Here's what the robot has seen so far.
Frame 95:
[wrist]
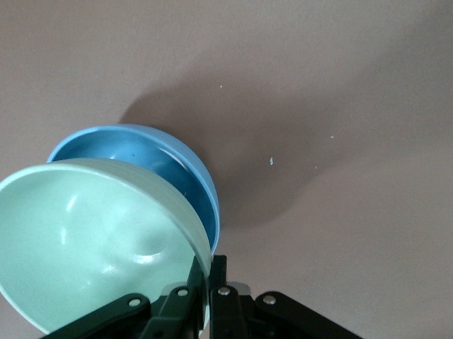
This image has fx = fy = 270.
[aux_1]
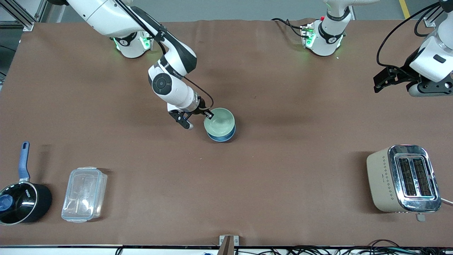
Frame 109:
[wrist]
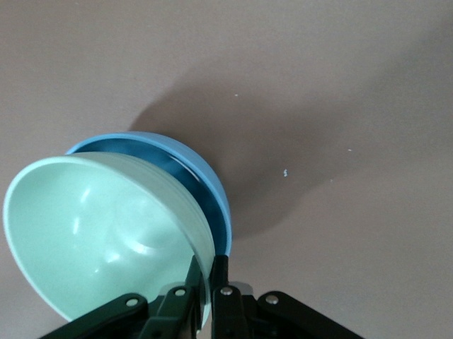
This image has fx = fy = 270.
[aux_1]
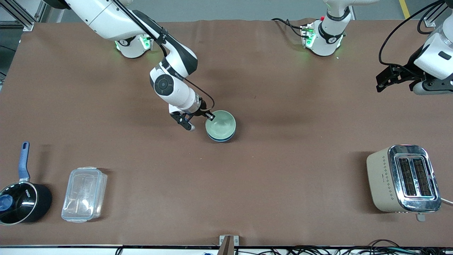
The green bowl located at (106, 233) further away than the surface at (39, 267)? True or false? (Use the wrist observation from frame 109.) True
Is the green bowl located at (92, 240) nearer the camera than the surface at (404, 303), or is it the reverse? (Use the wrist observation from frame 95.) The green bowl located at (92, 240)
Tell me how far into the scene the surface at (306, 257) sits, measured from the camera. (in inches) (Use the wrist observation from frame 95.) 9.6 inches
